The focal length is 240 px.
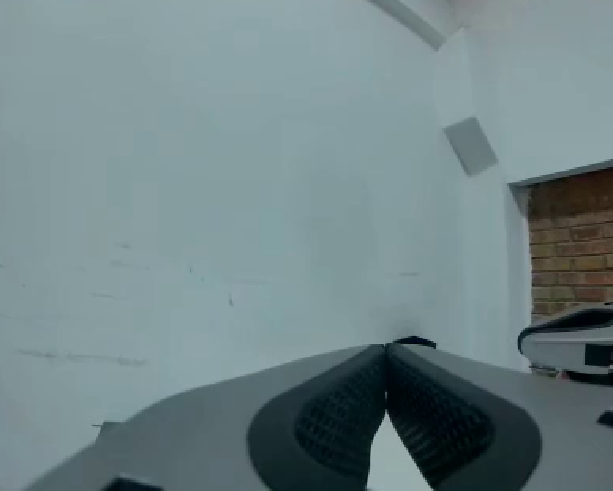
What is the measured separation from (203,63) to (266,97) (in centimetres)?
18.6

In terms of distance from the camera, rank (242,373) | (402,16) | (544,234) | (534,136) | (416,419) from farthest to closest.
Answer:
(402,16)
(544,234)
(534,136)
(242,373)
(416,419)

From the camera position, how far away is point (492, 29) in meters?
0.73

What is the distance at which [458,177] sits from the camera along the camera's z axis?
856 mm

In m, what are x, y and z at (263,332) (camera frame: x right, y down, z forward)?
(-0.104, 0.197, 0.555)

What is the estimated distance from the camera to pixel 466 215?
0.86 meters

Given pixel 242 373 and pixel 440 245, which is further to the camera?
pixel 440 245

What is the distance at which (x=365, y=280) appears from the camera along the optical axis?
0.66 m

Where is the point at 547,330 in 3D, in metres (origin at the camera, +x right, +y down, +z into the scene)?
(0.192, 0.079, 0.127)

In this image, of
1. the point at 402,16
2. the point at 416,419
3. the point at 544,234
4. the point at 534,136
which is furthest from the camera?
the point at 402,16

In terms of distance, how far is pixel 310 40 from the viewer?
63.5cm

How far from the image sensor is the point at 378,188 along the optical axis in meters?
0.69

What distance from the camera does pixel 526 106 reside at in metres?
0.63

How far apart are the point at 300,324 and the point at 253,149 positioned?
43.5 centimetres

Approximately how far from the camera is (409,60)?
0.80m

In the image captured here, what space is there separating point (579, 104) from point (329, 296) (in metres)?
1.17

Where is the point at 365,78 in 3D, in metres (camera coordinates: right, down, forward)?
(0.171, -0.587, 0.707)

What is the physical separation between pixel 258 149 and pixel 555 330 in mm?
635

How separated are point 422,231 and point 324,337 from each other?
1.563 feet

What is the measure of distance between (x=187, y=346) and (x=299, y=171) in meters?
0.47

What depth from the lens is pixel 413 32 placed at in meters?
0.84

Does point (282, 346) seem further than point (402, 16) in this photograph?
No

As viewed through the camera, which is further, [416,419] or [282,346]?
[282,346]
